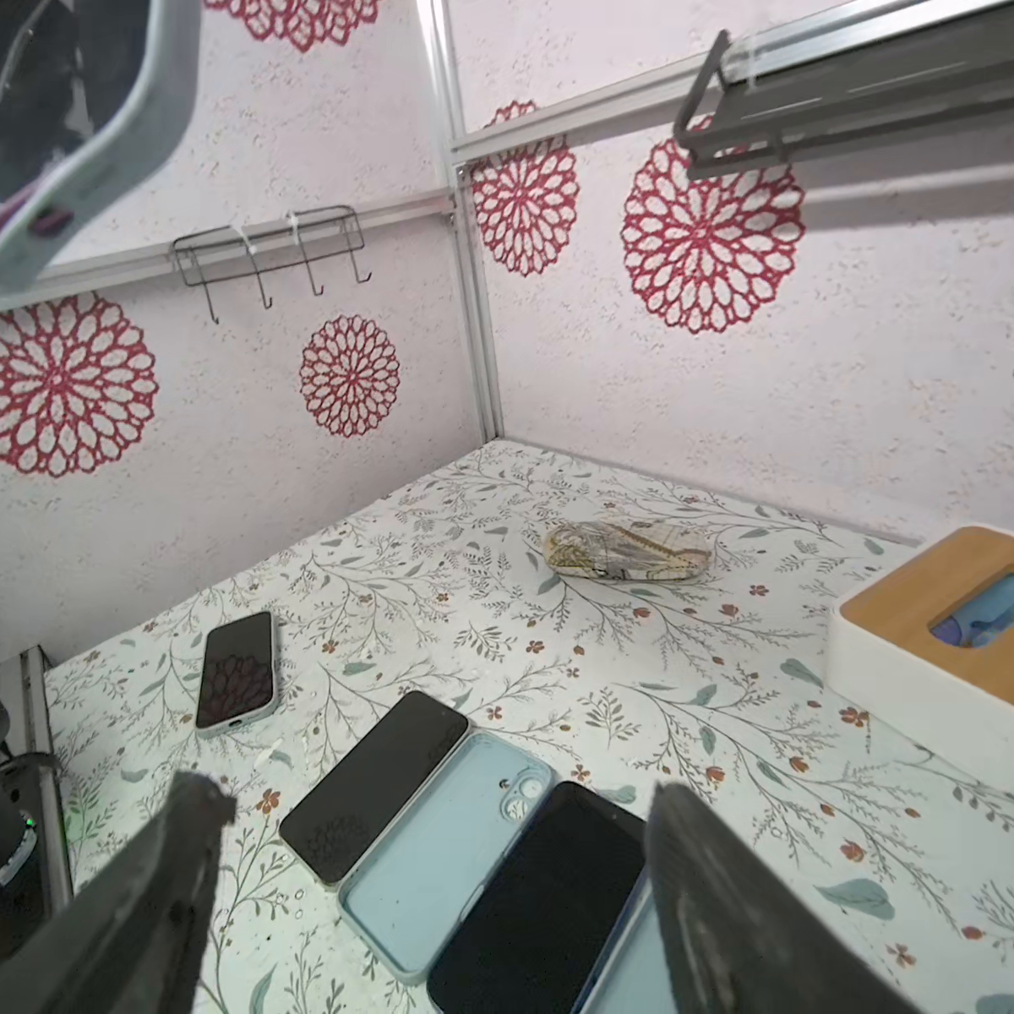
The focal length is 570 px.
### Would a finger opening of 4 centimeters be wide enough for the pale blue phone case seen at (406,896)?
no

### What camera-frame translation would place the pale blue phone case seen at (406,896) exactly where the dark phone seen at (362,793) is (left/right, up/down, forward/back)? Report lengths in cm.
3.6 centimeters left, 2.7 centimeters up and 6.3 centimeters forward

